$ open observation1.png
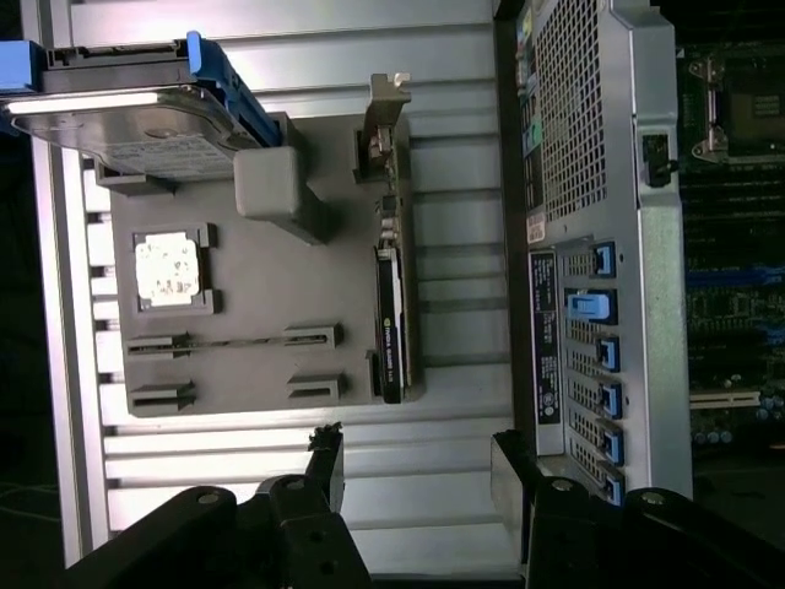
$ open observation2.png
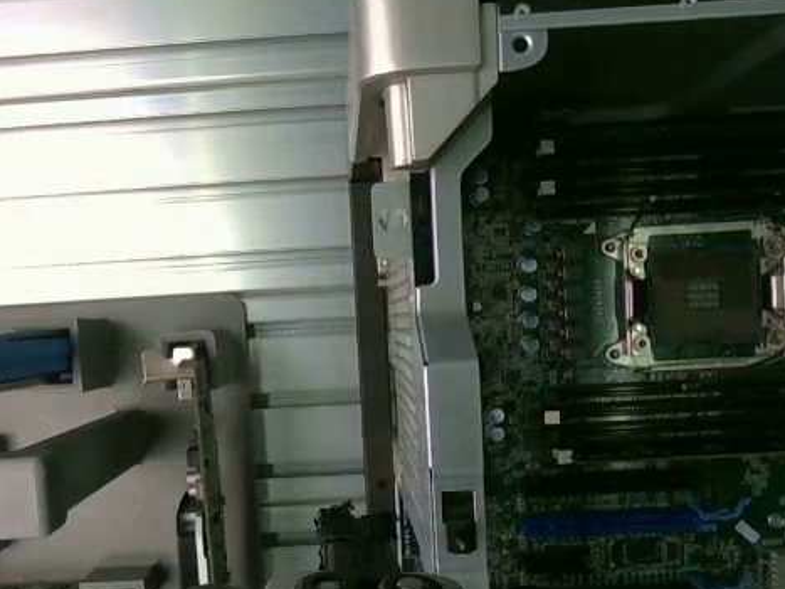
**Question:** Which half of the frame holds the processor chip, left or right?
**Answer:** right

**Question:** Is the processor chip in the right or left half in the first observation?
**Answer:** left

